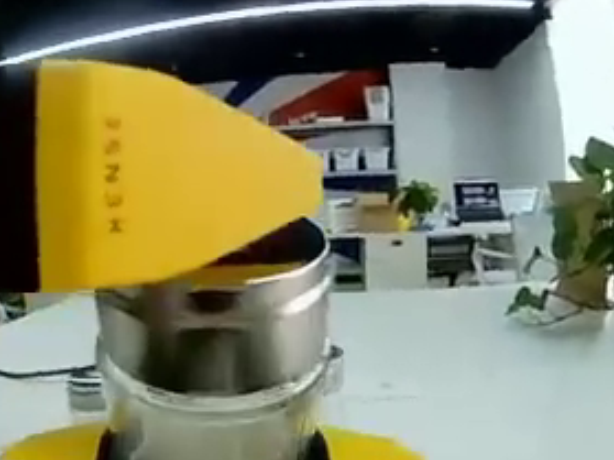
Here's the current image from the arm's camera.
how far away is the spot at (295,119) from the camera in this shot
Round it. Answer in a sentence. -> Seen from the camera, the spot at (295,119) lies at a depth of 522 centimeters.
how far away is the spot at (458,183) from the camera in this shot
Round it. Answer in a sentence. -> Seen from the camera, the spot at (458,183) lies at a depth of 321 centimeters.
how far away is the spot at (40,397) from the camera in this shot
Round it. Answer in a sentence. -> Seen from the camera, the spot at (40,397) lies at a depth of 47 centimeters.
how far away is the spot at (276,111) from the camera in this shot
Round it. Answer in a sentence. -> Seen from the camera, the spot at (276,111) lies at a depth of 526 centimeters.
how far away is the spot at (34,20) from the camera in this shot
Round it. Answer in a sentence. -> Seen from the camera, the spot at (34,20) lies at a depth of 339 centimeters.
